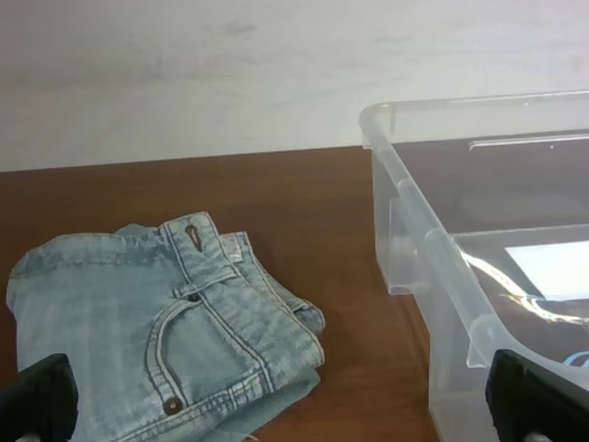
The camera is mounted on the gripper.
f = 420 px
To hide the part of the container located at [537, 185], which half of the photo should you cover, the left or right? right
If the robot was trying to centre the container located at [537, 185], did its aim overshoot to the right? no
